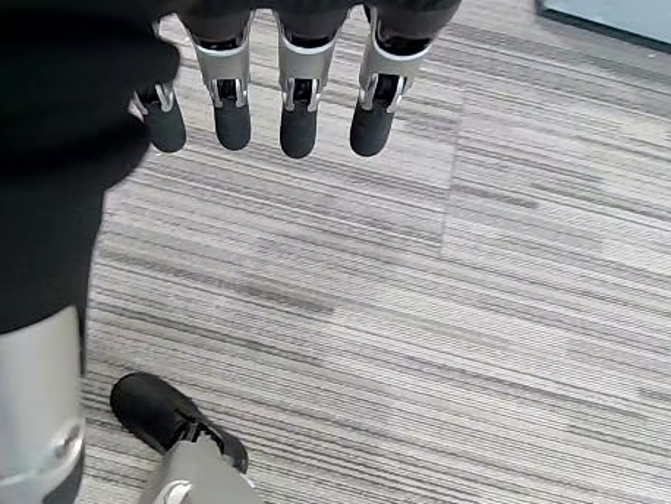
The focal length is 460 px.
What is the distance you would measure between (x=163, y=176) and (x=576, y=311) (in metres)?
0.576

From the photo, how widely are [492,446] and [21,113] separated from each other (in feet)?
2.056

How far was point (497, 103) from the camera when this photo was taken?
74.4 centimetres

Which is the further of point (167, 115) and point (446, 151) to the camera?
point (446, 151)

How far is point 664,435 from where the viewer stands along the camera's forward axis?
24.82 inches

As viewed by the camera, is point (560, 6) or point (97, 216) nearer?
point (97, 216)

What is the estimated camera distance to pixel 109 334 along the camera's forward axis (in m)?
0.530

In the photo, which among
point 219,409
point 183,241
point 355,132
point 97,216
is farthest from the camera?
point 183,241

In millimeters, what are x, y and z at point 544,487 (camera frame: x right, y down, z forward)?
(238, 273, 582)

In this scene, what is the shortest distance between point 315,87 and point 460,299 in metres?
0.508

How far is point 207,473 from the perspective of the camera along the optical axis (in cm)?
29.8

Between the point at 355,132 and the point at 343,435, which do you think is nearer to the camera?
the point at 355,132

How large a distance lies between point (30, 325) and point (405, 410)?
0.557 m

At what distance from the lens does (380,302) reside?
610mm

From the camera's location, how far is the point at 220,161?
630 millimetres

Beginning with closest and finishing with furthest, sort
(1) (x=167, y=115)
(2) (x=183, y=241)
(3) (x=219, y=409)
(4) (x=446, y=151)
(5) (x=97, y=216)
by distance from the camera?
(5) (x=97, y=216), (1) (x=167, y=115), (3) (x=219, y=409), (2) (x=183, y=241), (4) (x=446, y=151)

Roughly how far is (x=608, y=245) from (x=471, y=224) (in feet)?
0.625

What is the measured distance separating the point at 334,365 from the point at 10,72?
21.71 inches

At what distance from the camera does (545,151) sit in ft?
2.400

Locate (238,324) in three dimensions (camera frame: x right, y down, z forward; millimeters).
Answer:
(-121, 90, 565)

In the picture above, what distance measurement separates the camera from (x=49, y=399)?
67mm

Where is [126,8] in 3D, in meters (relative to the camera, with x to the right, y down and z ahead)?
(-0.027, -0.032, 0.057)

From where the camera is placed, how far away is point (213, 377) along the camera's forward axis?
0.539 metres
